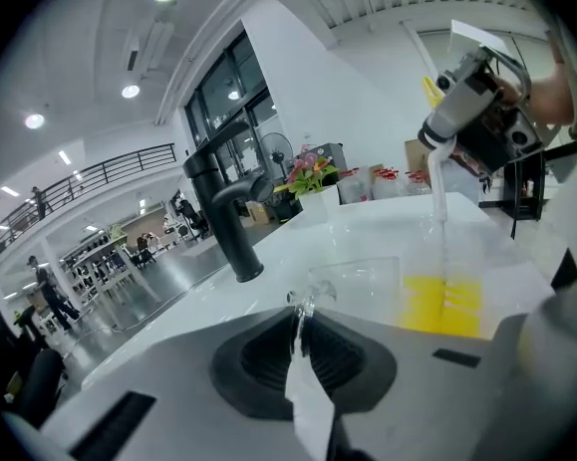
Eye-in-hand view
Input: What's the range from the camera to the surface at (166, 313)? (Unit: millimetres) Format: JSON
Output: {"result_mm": 168}
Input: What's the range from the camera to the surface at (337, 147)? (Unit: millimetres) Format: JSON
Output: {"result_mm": 1605}
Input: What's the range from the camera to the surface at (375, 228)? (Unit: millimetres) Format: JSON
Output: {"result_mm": 256}
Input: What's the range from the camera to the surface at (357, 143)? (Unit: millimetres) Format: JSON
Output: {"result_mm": 1846}
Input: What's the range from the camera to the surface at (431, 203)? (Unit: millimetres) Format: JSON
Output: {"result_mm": 231}
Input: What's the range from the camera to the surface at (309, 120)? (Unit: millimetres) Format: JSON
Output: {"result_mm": 2043}
